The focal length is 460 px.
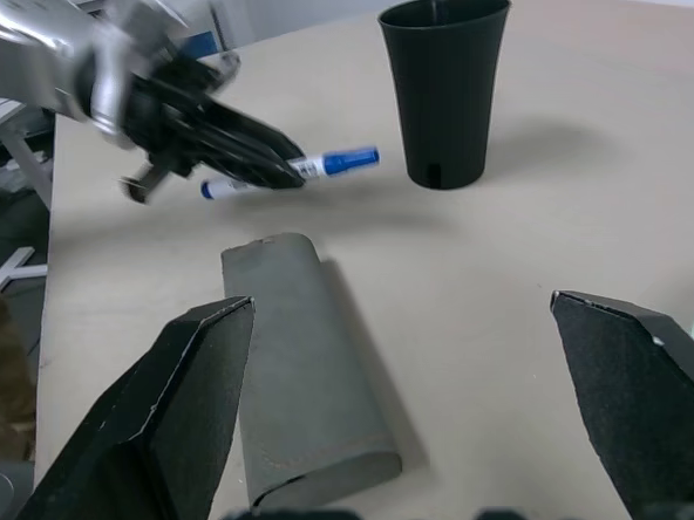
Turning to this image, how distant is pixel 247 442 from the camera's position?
6.67 inches

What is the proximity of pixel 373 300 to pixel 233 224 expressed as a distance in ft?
0.423

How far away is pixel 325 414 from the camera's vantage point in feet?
0.562

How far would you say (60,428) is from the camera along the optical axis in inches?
8.81

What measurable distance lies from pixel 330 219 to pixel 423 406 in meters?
0.152

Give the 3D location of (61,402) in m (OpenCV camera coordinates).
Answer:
(-0.147, 0.074, 0.237)

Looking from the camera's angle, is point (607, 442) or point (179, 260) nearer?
point (607, 442)

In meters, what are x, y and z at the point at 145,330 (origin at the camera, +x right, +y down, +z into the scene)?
(-0.117, 0.041, 0.268)

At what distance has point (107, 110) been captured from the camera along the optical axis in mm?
252

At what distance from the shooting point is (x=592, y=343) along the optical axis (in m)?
0.086

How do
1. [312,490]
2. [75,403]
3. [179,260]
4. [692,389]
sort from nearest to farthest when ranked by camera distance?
[692,389], [312,490], [75,403], [179,260]

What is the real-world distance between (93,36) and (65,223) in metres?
0.175

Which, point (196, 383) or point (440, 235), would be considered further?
point (440, 235)

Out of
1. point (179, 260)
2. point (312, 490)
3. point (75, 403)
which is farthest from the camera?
point (179, 260)

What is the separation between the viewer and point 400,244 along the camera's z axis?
28.2 centimetres

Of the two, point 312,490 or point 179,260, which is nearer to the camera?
point 312,490

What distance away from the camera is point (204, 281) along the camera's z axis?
290 mm

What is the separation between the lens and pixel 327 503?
0.171m

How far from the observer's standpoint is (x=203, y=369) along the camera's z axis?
74mm

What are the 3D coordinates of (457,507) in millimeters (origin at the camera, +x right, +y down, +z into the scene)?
(40, 90, 166)

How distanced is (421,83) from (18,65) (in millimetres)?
232

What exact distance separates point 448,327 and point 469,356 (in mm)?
20

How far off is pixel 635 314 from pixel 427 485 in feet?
0.416
